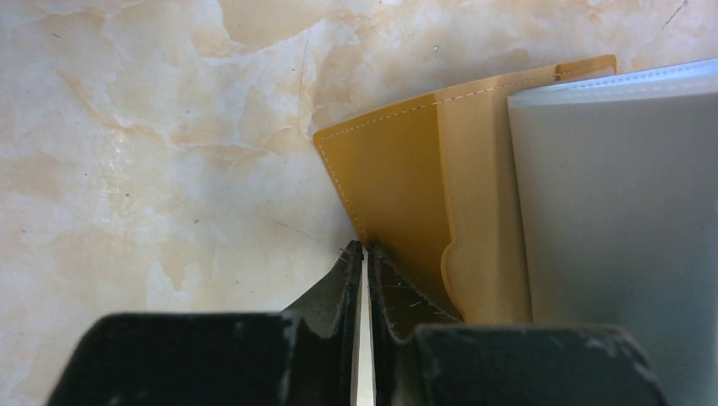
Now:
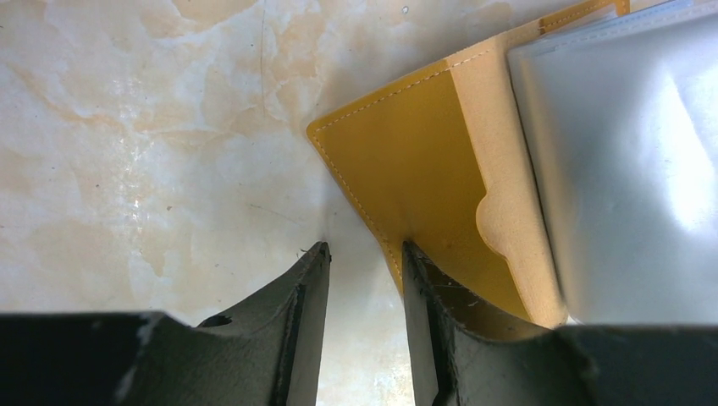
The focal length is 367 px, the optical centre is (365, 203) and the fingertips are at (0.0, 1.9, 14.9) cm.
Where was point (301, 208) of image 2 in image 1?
[325, 228]
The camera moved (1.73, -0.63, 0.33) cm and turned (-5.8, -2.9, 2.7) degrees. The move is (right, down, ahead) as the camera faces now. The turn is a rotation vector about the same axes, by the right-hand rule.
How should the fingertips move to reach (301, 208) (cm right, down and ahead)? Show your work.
Same point in image 1: (325, 228)
Lens distortion: small
With the camera's turn undone = (325, 228) rotated by (5.8, 2.9, -2.7) degrees = (344, 192)
Shift in x = 344 − 301 = 43 px
Pixels from centre = 344 − 365 = -21 px
Depth = (focal length × move right − pixels from centre × move ahead) ÷ shift = (367 × 1.73 − (-21) × 0.33) ÷ 43 = (634.91 − (-6.93)) ÷ 43 = 641.84 ÷ 43 = 14.9 cm
Right of the camera = (x − centre x) × depth ÷ focal length = (301 − 365) × 14.9 ÷ 367 = -2.6 cm
Down from the camera = (y − centre y) × depth ÷ focal length = (208 − 203) × 14.9 ÷ 367 = 0.2 cm
From the fingertips = (right, down, depth) − fingertips = (-2.6, 0.2, 14.9) − (0.0, 1.9, 14.9) = (-2.6, -1.7, 0.0) cm
Would closing now pinch that exact spot? maybe
